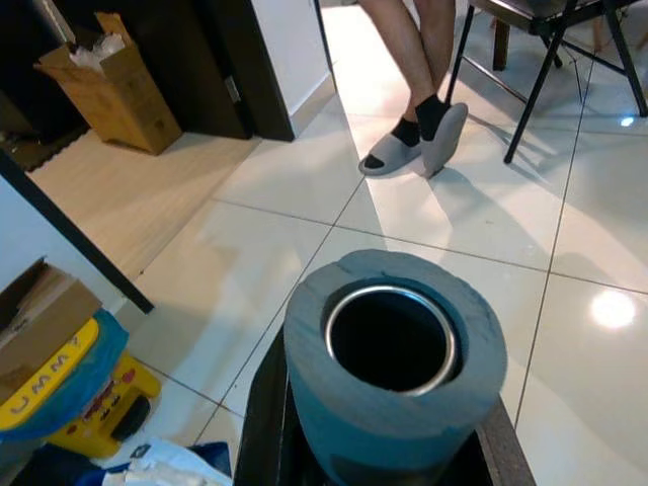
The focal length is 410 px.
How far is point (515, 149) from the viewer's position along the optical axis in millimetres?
1215

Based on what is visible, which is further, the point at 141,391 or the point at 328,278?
the point at 141,391

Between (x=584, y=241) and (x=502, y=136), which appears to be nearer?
(x=584, y=241)

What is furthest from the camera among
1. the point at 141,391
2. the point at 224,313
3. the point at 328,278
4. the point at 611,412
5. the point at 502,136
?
the point at 502,136

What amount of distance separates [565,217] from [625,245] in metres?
0.149

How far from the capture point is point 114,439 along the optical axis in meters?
0.879

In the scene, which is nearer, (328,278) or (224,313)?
(328,278)

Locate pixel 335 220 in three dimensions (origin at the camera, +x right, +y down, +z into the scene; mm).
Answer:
(33, -51, 1254)

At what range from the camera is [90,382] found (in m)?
0.778

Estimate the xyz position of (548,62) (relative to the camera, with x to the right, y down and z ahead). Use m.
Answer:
(0.564, -0.441, 1.022)

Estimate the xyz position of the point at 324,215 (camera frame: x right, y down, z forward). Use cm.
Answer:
(-0.2, -6.8, 127.8)

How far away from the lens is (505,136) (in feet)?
4.412

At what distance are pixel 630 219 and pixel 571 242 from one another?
163mm

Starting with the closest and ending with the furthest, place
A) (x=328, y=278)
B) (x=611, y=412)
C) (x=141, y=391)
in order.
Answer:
1. (x=328, y=278)
2. (x=611, y=412)
3. (x=141, y=391)

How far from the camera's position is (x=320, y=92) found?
170.9cm

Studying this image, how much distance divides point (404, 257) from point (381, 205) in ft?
3.948

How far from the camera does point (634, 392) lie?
2.518ft

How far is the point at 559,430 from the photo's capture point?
75.7 centimetres

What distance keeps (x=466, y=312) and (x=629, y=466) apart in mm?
891

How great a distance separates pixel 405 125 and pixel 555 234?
1.898 feet

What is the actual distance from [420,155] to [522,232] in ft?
1.485

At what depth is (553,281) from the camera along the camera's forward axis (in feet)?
3.145

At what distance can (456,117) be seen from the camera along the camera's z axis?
1116 mm
